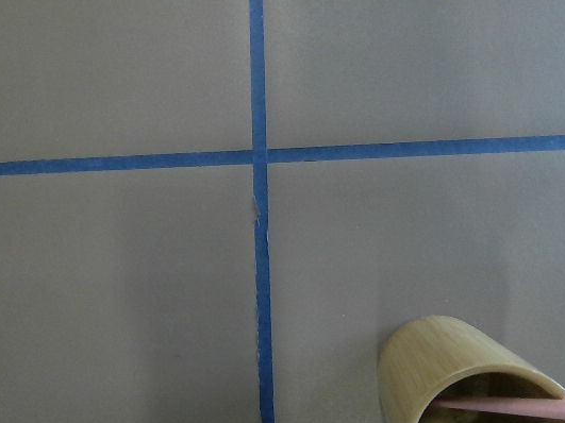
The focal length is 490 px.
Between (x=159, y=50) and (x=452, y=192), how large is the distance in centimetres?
23.3

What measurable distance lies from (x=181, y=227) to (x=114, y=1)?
0.570ft

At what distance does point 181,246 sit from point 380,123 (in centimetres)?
16.5

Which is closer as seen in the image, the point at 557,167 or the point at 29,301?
the point at 557,167

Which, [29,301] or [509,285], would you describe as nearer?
[509,285]

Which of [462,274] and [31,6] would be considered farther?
[31,6]

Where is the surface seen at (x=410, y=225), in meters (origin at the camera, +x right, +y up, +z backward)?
(0.088, -0.010, -0.338)

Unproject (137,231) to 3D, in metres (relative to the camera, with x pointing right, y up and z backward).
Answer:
(-0.104, -0.014, -0.357)

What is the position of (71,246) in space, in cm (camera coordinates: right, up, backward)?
(-15.2, -2.5, -36.1)

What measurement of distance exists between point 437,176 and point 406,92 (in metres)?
0.063

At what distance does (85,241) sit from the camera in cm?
36.0

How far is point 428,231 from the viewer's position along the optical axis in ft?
1.105

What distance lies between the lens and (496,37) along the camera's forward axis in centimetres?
33.6

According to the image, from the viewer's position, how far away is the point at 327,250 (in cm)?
34.3

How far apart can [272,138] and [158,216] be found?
0.099 metres

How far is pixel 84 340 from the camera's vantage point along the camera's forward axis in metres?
0.358

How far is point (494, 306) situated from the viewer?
1.085ft

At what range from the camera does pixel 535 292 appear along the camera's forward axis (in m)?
0.328

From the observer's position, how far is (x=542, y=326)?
1.074 feet

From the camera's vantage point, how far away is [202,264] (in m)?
0.351

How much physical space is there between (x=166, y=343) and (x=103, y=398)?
0.197 ft
